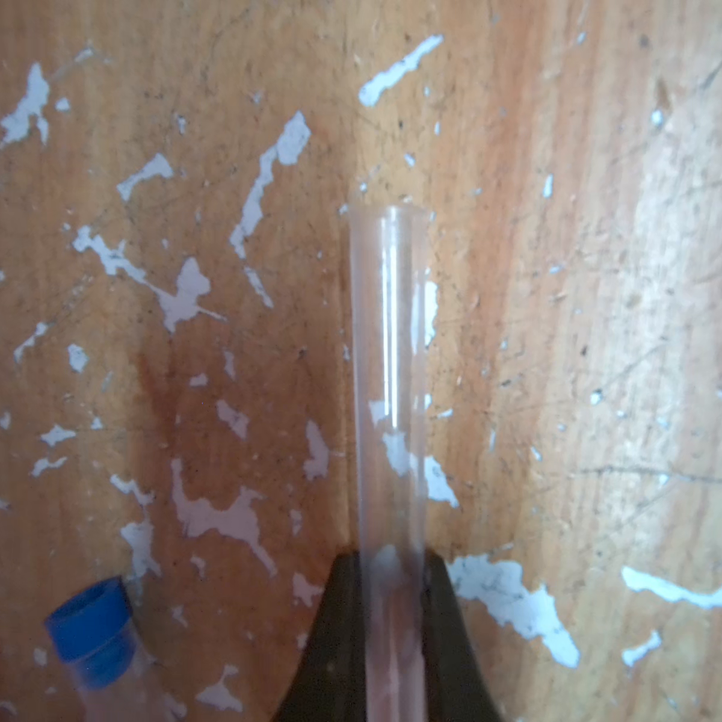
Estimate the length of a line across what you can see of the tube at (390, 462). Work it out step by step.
Actual size ≈ 1.5 cm
Opposite edges: (357, 464), (422, 462)
Size in the image = √((422 − 357)² + (464 − 462)²) = 65 px
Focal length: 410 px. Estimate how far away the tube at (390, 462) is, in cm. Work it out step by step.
Depth = focal length × actual size ÷ size in the image = 410 × 1.5 ÷ 65 = 9.5 cm
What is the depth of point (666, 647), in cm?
9.0
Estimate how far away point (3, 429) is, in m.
0.109
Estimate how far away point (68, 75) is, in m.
0.092
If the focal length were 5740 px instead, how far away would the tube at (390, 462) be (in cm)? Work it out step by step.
Depth = focal length × actual size ÷ size in the image = 5740 × 1.5 ÷ 65 = 132.5 cm
